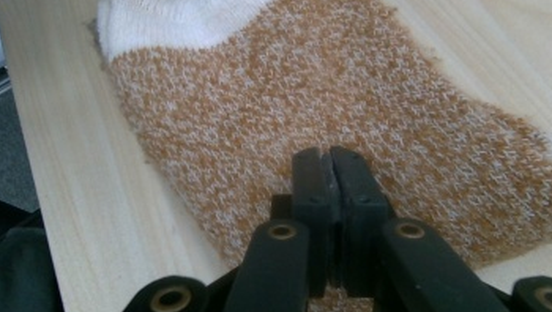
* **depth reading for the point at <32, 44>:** 8.6 inches.
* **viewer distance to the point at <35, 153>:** 7.5 inches.
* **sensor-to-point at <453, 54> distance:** 6.2 inches.
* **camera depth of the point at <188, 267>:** 6.0 inches.
